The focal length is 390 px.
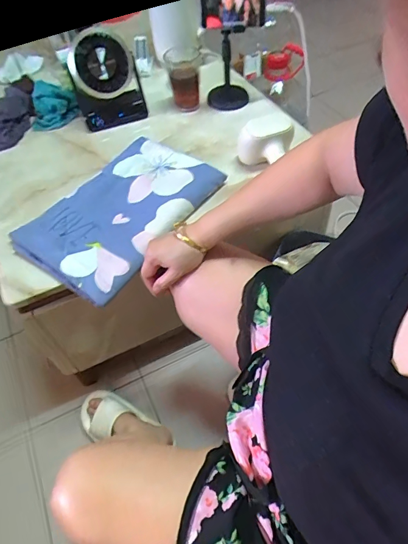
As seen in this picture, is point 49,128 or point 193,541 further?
point 49,128

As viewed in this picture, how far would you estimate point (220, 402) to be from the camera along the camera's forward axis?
100.8 cm

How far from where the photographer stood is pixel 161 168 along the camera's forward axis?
0.837 meters

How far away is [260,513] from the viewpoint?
423 mm

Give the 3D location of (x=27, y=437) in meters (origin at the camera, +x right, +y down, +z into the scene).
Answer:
(-0.432, 0.405, 0.943)

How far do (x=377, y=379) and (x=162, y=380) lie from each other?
0.847 meters

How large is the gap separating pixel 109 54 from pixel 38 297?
1.838 ft

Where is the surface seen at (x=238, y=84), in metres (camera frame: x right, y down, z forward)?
(0.089, -0.482, 0.994)

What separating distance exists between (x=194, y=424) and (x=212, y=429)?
0.160ft

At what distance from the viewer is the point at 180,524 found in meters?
0.427

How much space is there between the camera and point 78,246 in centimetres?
72.0

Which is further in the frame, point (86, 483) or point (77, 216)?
point (77, 216)

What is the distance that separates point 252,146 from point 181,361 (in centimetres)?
59.8

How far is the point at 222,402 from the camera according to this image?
1.008m

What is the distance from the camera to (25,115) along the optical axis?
993 millimetres

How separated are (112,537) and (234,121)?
34.13 inches

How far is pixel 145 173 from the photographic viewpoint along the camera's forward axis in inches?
32.65

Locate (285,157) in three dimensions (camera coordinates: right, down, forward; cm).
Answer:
(11.4, -16.1, 54.0)

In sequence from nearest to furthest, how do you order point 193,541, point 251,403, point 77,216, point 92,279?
point 193,541 < point 251,403 < point 92,279 < point 77,216

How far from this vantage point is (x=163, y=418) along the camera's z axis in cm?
96.7

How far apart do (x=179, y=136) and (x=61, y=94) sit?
31.0 centimetres

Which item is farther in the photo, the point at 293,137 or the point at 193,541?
the point at 293,137

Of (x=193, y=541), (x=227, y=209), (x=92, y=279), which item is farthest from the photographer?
(x=92, y=279)
